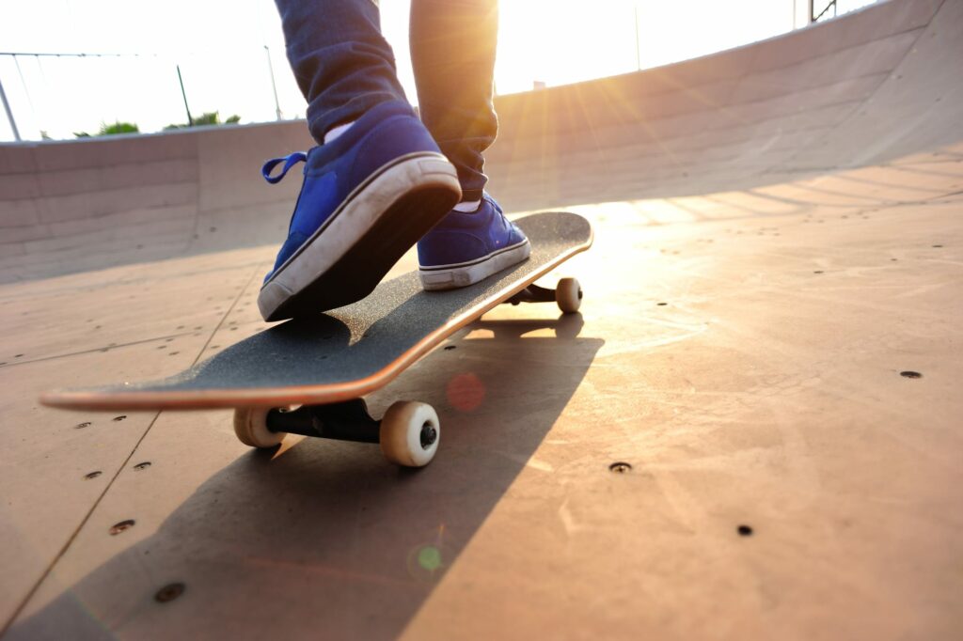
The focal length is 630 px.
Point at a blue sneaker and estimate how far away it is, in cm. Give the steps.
Location: (357, 211)
Edges: (273, 320), (423, 125)
Size in pixels = sqrt((423 - 273)^2 + (320 - 125)^2) = 246 px
Actual size ≈ 21.5 cm
Distance from the camera = focal length * actual size / size in pixels = 630 * 21.5 / 246 = 55.1 cm
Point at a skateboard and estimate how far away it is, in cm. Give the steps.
Location: (349, 358)
Edges: (48, 404), (592, 242)
Size in pixels = sqrt((592 - 48)^2 + (404 - 242)^2) = 568 px
Actual size ≈ 49.5 cm
Distance from the camera = focal length * actual size / size in pixels = 630 * 49.5 / 568 = 54.9 cm
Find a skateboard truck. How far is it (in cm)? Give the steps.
Location: (348, 424)
Edges: (234, 419), (440, 431)
Size in pixels = sqrt((440 - 234)^2 + (431 - 419)^2) = 206 px
Actual size ≈ 17.9 cm
Distance from the camera = focal length * actual size / size in pixels = 630 * 17.9 / 206 = 54.7 cm
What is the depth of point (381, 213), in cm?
51.7
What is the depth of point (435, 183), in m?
0.519
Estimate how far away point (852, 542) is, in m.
0.384
